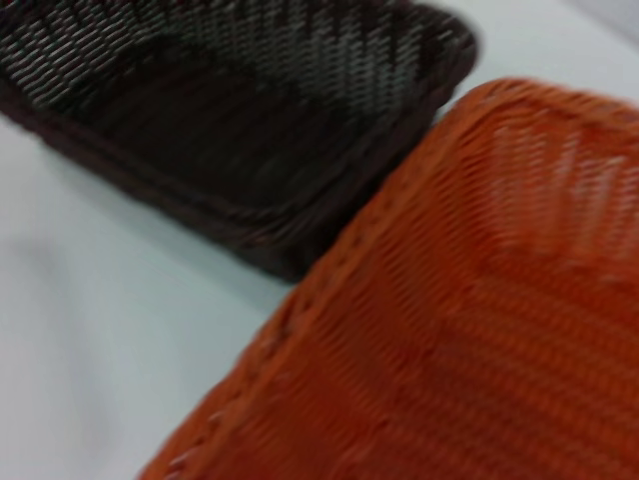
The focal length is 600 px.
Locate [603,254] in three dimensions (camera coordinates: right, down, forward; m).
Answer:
(0.147, 0.007, 0.323)

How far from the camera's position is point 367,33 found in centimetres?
38.9

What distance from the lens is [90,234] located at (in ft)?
1.219

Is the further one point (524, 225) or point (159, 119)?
point (159, 119)

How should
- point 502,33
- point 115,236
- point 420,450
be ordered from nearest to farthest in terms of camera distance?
1. point 420,450
2. point 115,236
3. point 502,33

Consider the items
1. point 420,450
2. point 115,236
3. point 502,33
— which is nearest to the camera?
point 420,450

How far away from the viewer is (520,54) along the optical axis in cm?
46.9

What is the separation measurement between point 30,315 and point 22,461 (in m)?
0.084

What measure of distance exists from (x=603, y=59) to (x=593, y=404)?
0.952 feet

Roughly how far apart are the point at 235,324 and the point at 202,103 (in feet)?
0.621

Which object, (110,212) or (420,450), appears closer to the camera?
(420,450)

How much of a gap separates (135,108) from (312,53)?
0.133 metres

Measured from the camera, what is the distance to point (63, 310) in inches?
13.24

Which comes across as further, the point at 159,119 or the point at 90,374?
the point at 159,119

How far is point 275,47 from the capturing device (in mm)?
436

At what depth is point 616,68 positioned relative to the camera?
45.1 centimetres

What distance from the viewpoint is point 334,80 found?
42.2 cm

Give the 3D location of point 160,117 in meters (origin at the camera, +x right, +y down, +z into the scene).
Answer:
(-0.118, -0.088, 0.430)

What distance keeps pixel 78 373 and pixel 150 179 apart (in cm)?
11.2

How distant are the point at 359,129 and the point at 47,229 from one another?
8.27 inches

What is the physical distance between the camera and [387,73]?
0.395 meters

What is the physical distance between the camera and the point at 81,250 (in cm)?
36.4

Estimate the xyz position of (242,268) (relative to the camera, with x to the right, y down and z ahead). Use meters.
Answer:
(-0.048, 0.016, 0.347)
